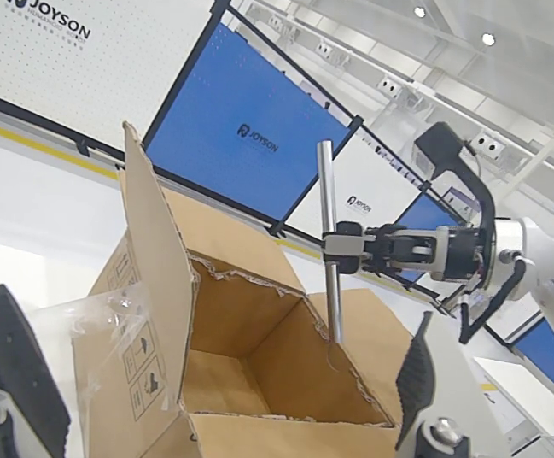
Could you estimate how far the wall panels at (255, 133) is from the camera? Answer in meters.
2.88
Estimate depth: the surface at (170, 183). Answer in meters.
2.78
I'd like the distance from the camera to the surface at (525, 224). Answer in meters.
0.40
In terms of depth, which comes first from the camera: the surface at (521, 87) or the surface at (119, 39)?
surface at (119, 39)
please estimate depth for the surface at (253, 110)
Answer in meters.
2.78
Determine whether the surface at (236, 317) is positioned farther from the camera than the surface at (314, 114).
no
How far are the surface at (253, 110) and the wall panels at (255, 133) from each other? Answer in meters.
0.16
